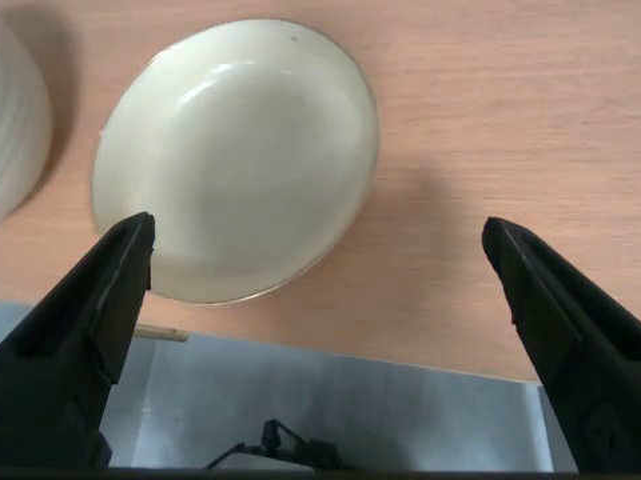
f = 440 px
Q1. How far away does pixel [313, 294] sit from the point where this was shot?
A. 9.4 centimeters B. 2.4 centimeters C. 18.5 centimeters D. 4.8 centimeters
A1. C. 18.5 centimeters

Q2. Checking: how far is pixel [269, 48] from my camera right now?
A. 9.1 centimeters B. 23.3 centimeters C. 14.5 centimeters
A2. B. 23.3 centimeters

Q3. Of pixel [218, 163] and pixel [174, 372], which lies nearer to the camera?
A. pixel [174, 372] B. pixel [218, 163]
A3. B. pixel [218, 163]

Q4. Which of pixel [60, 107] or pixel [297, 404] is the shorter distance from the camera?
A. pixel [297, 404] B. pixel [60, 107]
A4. B. pixel [60, 107]

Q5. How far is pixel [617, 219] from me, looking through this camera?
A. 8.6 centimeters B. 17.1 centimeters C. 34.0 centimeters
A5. B. 17.1 centimeters

